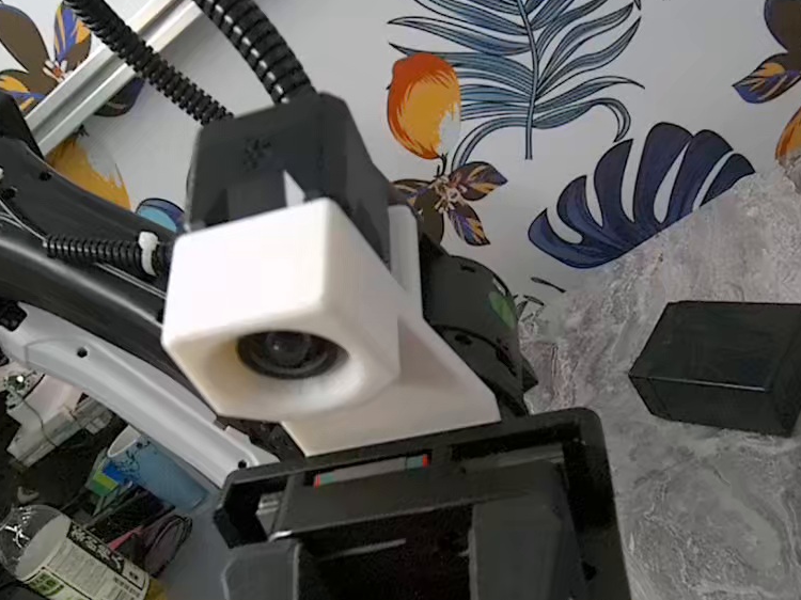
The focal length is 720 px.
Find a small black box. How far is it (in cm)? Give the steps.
Pixel: (733, 356)
Opposite edges: (717, 425), (734, 303)
Size in pixels = √((734 - 717)² + (425 - 303)²) = 123 px
Physical size ≈ 7.9 cm
Depth = focal length · physical size / size in pixels = 720 · 7.9 / 123 = 46.2 cm
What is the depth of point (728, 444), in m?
0.480
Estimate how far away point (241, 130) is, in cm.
12.8
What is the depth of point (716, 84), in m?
0.677
